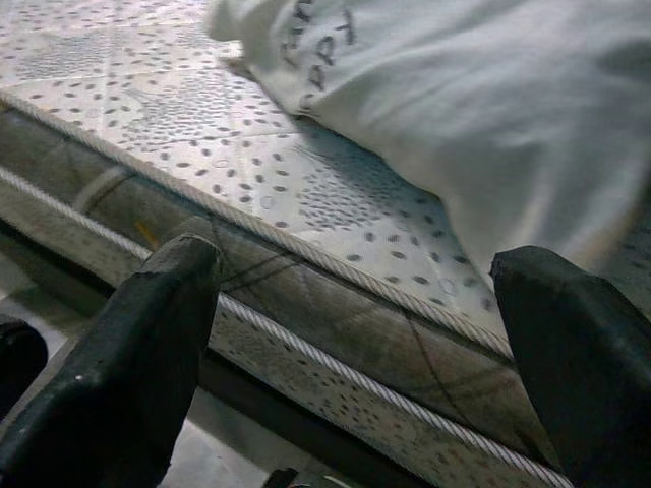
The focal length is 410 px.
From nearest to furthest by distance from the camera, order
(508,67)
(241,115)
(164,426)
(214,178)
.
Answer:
(164,426) < (508,67) < (214,178) < (241,115)

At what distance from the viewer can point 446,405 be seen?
241 mm

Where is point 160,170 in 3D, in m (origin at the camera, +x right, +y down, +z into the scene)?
(-0.116, -0.051, 0.290)

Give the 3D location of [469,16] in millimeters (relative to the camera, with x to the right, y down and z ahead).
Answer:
(65, -103, 187)

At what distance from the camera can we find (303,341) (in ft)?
0.91

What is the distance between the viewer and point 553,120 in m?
0.16

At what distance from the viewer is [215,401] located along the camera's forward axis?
1.934 feet

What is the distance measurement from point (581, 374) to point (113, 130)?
34.2cm

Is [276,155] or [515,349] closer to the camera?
[515,349]

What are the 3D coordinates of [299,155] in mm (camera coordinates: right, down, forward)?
(-20, -66, 315)

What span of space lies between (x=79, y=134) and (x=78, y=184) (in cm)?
3.8

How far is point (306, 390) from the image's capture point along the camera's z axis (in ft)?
1.13

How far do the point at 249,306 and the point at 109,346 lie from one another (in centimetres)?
23.5

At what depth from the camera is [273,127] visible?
1.090 ft

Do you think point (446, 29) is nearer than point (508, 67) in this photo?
No

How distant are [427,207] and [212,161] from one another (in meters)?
0.16

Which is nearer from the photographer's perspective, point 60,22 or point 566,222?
point 566,222

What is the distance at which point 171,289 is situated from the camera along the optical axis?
0.07m

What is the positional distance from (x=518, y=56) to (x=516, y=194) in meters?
0.06

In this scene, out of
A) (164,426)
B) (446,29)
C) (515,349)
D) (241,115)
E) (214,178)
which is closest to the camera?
(164,426)

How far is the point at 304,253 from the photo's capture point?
0.837ft

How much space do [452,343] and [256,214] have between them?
0.475 ft

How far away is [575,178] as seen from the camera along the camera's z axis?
6.38 inches
